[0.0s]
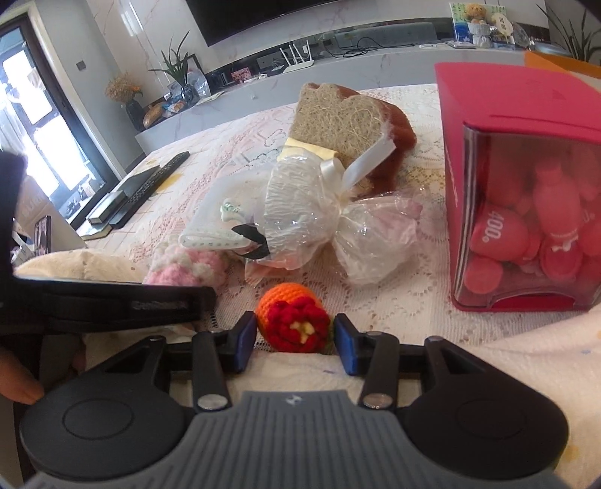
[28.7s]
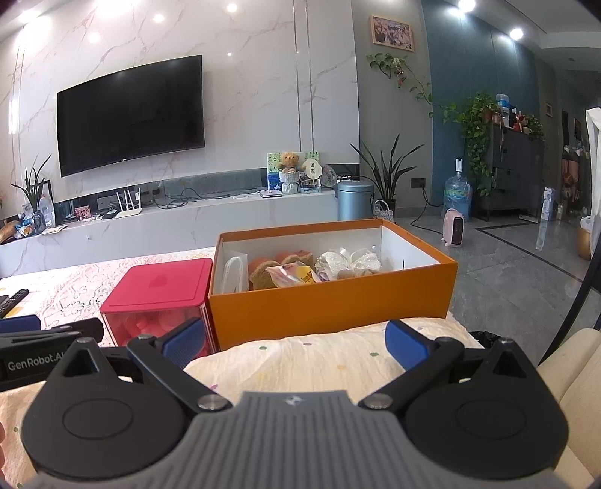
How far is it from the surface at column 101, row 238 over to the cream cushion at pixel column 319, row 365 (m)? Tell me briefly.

Somewhere around 1.975 m.

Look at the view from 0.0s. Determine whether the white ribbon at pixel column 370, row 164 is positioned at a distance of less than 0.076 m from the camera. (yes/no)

no

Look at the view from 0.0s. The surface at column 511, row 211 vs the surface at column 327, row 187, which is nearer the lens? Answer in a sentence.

The surface at column 511, row 211 is closer to the camera.

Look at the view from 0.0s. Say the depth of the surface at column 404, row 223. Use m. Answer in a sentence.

It's about 0.163 m away.

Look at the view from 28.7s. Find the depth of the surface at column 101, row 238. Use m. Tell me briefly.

Looks like 1.594 m.

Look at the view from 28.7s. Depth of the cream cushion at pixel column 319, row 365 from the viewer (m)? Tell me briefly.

0.177 m or so.

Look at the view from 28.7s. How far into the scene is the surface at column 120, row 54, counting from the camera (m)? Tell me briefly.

1.354 m or so.

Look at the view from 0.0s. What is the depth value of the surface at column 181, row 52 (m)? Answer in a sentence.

I'd say 1.627 m.

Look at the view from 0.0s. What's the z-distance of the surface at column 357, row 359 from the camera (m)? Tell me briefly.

Close to 0.090 m.

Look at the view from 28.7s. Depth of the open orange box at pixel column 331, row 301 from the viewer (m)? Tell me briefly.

About 0.274 m.

